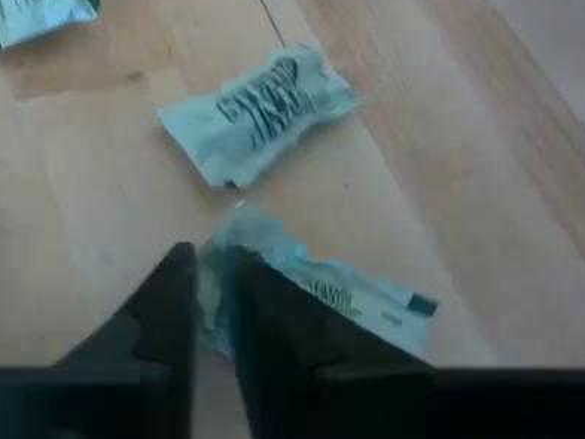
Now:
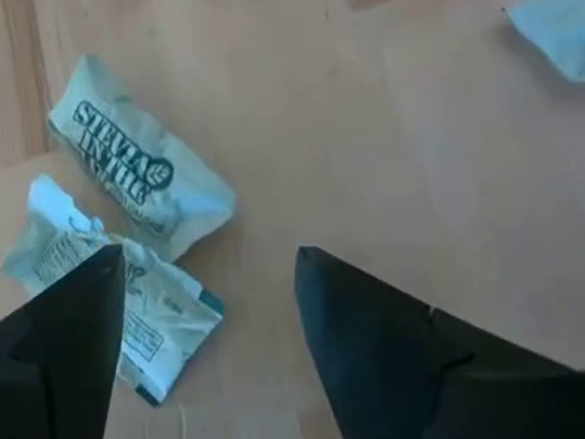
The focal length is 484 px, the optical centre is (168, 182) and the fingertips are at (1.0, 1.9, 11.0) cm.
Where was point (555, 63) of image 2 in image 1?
[198, 167]
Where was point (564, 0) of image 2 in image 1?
[202, 110]
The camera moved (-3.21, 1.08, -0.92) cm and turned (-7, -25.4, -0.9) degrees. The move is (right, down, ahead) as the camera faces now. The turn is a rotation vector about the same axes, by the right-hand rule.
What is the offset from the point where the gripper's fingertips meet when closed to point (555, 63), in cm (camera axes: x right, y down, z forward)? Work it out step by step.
Same point in image 1: (198, 167)
Lens distortion: small
Without the rotation = (198, 167) rotated by (7, 25.4, 0.9) degrees = (439, 102)
Disparity in x = 439 − 555 = -116 px
Pixels from centre = 439 − 168 = 271 px
Depth = (focal length × move right − pixels from centre × move ahead) ÷ disparity = (484 × (-3.21) − 271 × (-0.92)) ÷ (-116) = (-1553.64 − (-249.32)) ÷ (-116) = -1304.32 ÷ (-116) = 11.2 cm
Right of the camera ≈ 9.1 cm
Down from the camera ≈ -2.8 cm
From the fingertips = (right, down, depth) − fingertips = (9.1, -2.8, 11.2) − (1.0, 1.9, 11.0) = (8.1, -4.7, 0.2) cm
If I closed now, would that point be between the fingertips? no
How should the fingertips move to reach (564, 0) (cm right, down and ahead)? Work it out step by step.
Same point in image 1: (202, 110)
Lens distortion: small
Without the rotation = (202, 110) rotated by (7, 25.4, 0.9) degrees = (448, 34)
Disparity in x = 448 − 564 = -116 px
Pixels from centre = 448 − 168 = 280 px
Depth = (focal length × move right − pixels from centre × move ahead) ÷ disparity = (484 × (-3.21) − 280 × (-0.92)) ÷ (-116) = (-1553.64 − (-257.6)) ÷ (-116) = -1296.04 ÷ (-116) = 11.2 cm
Right of the camera = (x − centre x) × depth ÷ focal length = (564 − 168) × 11.2 ÷ 484 = 9.2 cm
Down from the camera = (y − centre y) × depth ÷ focal length = (0 − 182) × 11.2 ÷ 484 = -4.2 cm
From the fingertips = (right, down, depth) − fingertips = (9.2, -4.2, 11.2) − (1.0, 1.9, 11.0) = (8.2, -6.1, 0.2) cm
If I closed now, would that point be between the fingertips? no
